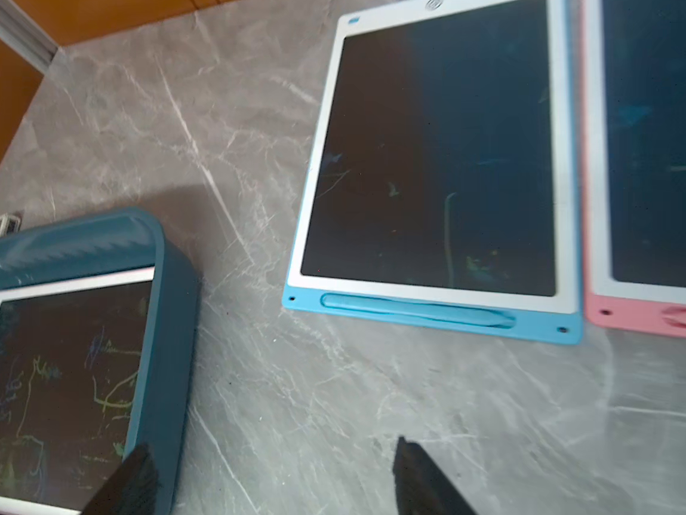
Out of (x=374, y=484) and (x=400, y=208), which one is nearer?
(x=374, y=484)

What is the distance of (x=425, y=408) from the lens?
263 millimetres

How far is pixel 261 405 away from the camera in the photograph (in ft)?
0.954

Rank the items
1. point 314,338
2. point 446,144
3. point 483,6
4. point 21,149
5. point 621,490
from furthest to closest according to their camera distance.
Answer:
point 21,149 > point 483,6 > point 446,144 > point 314,338 > point 621,490

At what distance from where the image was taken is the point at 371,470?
25.8cm

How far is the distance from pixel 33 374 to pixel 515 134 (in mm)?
457

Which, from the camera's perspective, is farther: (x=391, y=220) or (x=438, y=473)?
(x=391, y=220)

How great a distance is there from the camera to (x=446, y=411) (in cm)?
25.9

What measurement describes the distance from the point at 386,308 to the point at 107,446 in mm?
237

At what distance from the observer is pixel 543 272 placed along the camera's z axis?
0.883 feet

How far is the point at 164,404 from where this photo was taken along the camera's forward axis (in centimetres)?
26.6

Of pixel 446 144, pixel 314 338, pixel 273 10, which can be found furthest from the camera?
pixel 273 10

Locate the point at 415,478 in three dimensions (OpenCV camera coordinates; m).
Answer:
(0.014, 0.041, 0.086)

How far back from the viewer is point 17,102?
0.599 metres

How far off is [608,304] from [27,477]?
0.441 meters

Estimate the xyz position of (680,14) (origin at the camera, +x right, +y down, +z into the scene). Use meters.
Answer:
(0.220, -0.152, 0.302)

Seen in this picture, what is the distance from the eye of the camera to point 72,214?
17.08 inches

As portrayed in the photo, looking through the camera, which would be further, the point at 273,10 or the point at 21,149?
the point at 21,149

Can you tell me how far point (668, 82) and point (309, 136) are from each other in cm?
24.8

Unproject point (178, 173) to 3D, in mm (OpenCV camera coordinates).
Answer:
(-177, -84, 401)

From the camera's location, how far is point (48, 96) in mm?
550

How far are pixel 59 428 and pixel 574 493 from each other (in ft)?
1.207

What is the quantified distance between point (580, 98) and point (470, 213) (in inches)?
4.16
